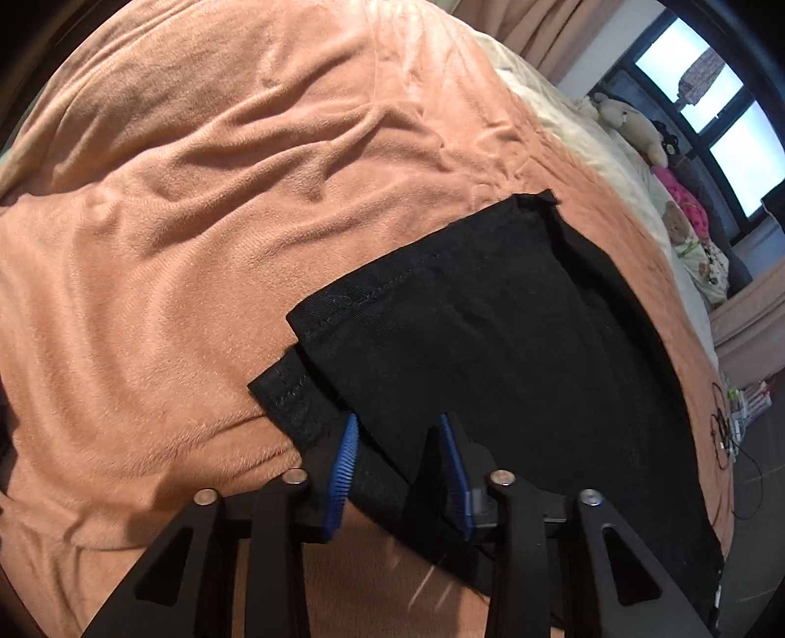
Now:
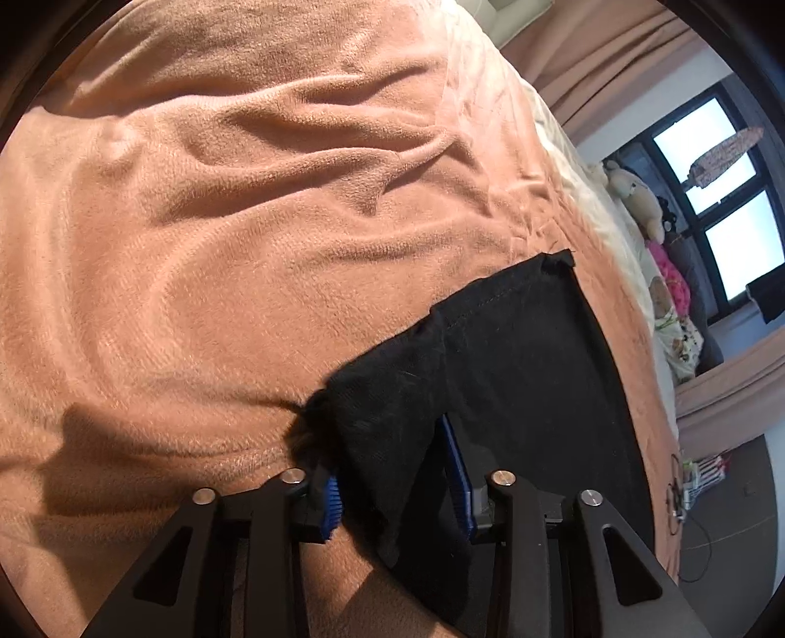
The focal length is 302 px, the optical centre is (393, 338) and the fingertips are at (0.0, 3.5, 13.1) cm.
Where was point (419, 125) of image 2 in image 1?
[347, 110]
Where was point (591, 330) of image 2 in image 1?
[591, 263]
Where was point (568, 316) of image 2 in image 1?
[555, 252]
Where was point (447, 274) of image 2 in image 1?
[398, 234]
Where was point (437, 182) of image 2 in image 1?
[381, 154]
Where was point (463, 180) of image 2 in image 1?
[407, 145]
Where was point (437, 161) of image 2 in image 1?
[375, 136]
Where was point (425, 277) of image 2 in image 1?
[375, 241]
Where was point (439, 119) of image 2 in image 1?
[379, 95]
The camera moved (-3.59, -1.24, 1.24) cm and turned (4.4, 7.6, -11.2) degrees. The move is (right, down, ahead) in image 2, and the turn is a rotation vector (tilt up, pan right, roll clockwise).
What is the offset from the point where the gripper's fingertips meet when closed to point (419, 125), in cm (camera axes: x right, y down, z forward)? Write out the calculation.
Same point in image 1: (347, 110)
Lens distortion: large, but it mostly cancels out here
Corrected for the turn = (347, 110) rotated by (-4.4, -7.6, 11.2) degrees = (351, 132)
Parallax in x = 351 - 419 = -68 px
Pixels from centre = 351 - 393 = -42 px
Depth = (focal length · move right - pixels from centre · move ahead) / parallax = (302 · (-3.59) - (-42) · 1.24) / (-68) = (-1084.18 - (-52.08)) / (-68) = -1032.1 / (-68) = 15.2 cm
Right of the camera ≈ 1.6 cm
Down from the camera ≈ -13.2 cm
Offset = (right, down, depth) - fingertips = (1.6, -13.2, 15.2) - (0.0, 3.5, 13.1) = (1.6, -16.7, 2.1) cm
Between the fingers? no
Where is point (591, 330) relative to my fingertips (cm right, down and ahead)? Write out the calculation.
Same point in image 1: (591, 263)
Lens distortion: too large to triangulate
Estimated depth ≈ 19.6 cm
Right of the camera ≈ 15.3 cm
Down from the camera ≈ -0.6 cm
Offset = (right, down, depth) - fingertips = (15.3, -0.6, 19.6) - (0.0, 3.5, 13.1) = (15.3, -4.1, 6.5) cm
Between the fingers? no
